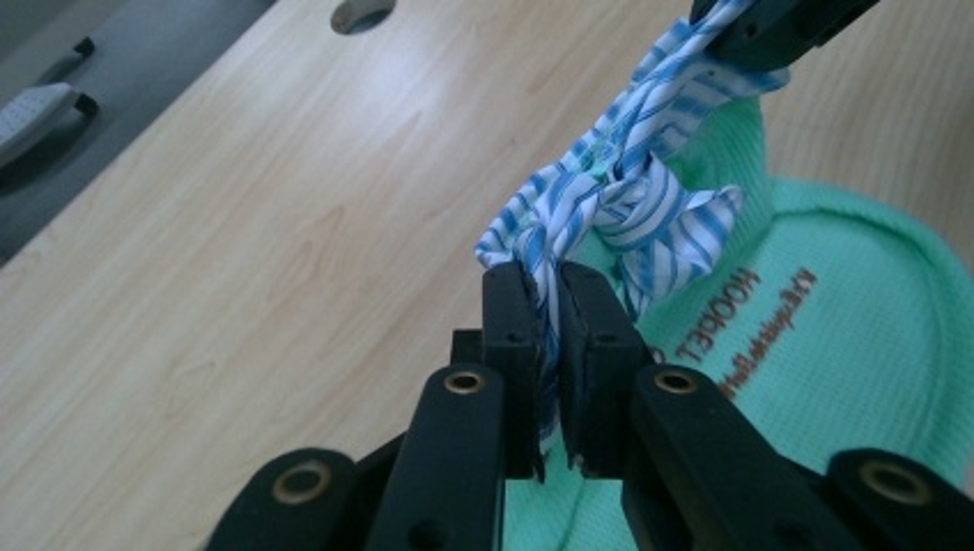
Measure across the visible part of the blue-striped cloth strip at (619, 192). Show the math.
True span ~ 4.2 cm
Edges: (571, 147), (704, 273)
Apparent span = sqrt((704 - 571)**2 + (273 - 147)**2) = 183 px
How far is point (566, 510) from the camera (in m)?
0.167
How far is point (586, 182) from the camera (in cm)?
10.3
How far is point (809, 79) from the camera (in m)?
0.229
